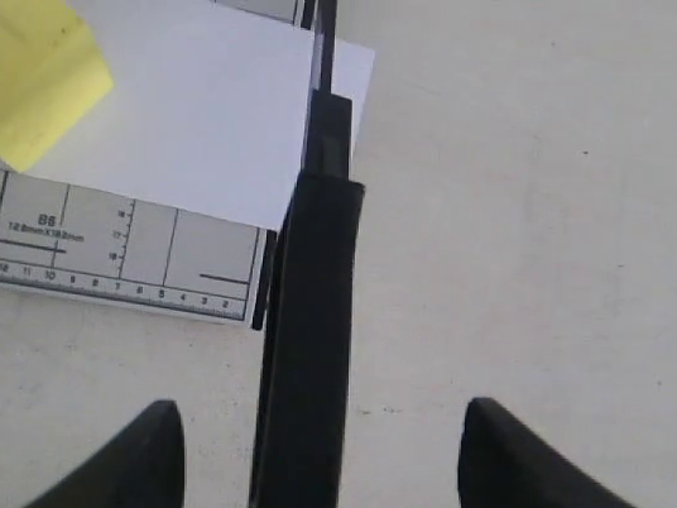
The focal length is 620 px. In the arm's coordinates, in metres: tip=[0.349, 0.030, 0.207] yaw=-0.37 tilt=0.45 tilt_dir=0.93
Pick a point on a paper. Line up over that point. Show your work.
Paper: pixel (15, 68)
Where the gripper would land: (315, 429)
Offset right in the image ≈ -0.100 m
Offset up in the image ≈ 0.115 m
Image right, in the arm's axes = (cos(yaw), sin(yaw)) = (cos(-0.37), sin(-0.37)) = (0.932, -0.362)
Image up, in the arm's axes = (-sin(yaw), cos(yaw)) = (0.362, 0.932)
Move = offset right × image right + offset up × image up = -0.100 × (0.932, -0.362) + 0.115 × (0.362, 0.932) = (-0.052, 0.143) m
Goal = tip + move = (0.349, 0.030) + (-0.052, 0.143) = (0.297, 0.173) m
Length of the move = √((-0.052)² + 0.143²) = 0.152 m
Lined up before the move (within 0.02 m)? 0.152 ≥ 0.02, so no
